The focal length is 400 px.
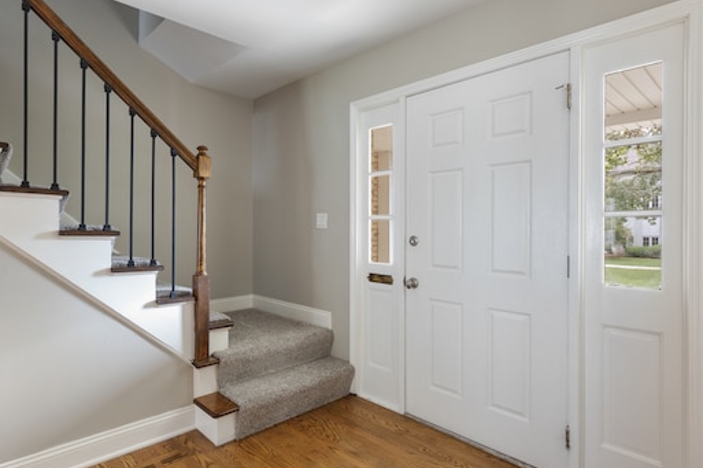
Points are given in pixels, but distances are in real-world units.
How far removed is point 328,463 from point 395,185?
1.71 m

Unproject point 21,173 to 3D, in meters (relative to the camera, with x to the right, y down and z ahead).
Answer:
(-2.37, -0.44, 2.72)

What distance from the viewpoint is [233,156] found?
12.3 feet

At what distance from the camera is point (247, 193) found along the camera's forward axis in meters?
3.85

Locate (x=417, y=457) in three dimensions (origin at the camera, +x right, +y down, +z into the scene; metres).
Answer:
(0.35, 1.20, 2.18)

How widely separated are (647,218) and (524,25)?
3.69ft

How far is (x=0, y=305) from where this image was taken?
1.70 meters

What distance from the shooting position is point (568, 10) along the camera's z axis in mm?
2044

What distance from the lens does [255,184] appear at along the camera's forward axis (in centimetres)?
386

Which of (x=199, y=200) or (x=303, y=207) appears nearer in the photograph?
(x=199, y=200)

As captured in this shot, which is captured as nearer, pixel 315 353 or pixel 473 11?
pixel 473 11

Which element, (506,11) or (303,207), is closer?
(506,11)

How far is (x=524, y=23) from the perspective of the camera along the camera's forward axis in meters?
2.18

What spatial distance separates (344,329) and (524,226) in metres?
1.47

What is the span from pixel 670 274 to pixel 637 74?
2.85 feet

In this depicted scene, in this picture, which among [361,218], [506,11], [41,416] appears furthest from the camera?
[361,218]

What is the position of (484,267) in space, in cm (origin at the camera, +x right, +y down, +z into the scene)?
(73, 19, 232)

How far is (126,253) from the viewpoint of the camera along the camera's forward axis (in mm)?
3152

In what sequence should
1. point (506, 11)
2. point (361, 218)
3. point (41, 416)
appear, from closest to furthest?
point (41, 416) → point (506, 11) → point (361, 218)

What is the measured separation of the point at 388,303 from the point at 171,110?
2.41 meters

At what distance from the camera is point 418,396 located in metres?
2.60

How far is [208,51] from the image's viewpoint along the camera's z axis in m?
2.99

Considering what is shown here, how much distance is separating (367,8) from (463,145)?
37.2 inches
